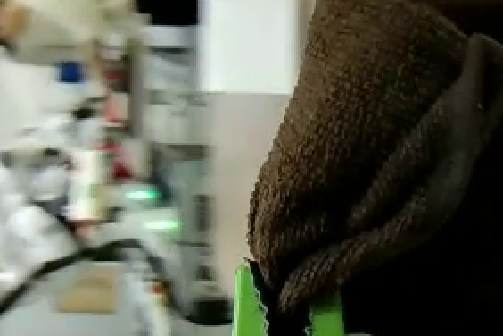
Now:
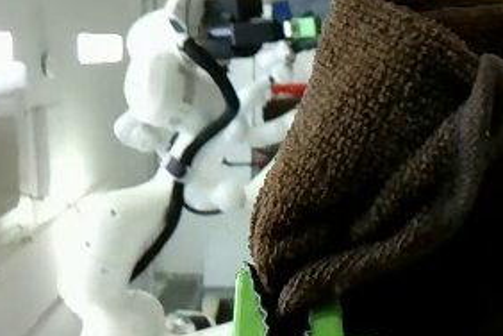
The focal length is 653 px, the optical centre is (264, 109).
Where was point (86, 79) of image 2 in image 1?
out of view
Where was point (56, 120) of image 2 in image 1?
out of view
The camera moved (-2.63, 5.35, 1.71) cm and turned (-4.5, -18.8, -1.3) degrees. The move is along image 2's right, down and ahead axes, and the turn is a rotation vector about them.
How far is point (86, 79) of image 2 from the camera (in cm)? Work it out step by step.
In image 1: out of view, so can't triangulate
Depth by eye ≈ 444.1 cm
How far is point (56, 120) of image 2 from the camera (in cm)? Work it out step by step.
In image 1: out of view, so can't triangulate
Depth by eye ≈ 390.0 cm
